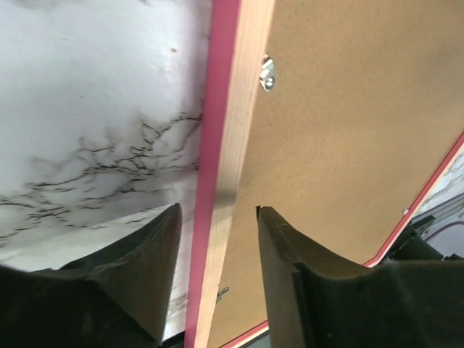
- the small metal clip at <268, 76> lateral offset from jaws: Right: 2 cm
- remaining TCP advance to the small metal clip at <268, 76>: 4 cm
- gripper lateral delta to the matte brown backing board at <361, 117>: Right: 10 cm
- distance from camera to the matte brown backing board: 20 cm
